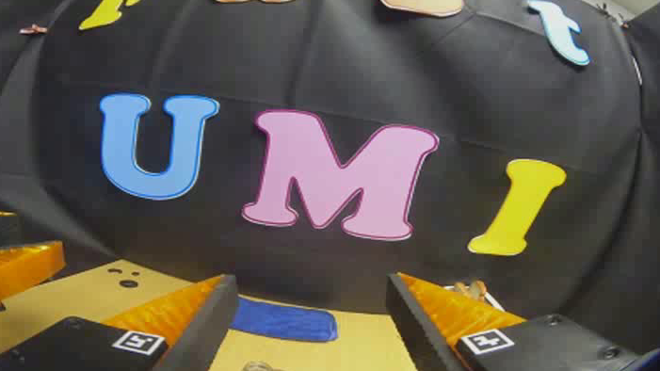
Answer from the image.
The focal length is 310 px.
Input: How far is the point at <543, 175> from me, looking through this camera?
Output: around 0.683 meters
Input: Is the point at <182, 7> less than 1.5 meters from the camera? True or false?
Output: true
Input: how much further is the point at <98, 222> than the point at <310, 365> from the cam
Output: around 0.141 meters
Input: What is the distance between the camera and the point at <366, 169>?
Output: around 0.679 meters
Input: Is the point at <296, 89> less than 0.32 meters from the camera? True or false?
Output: false
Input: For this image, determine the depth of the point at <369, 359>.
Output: around 0.613 meters
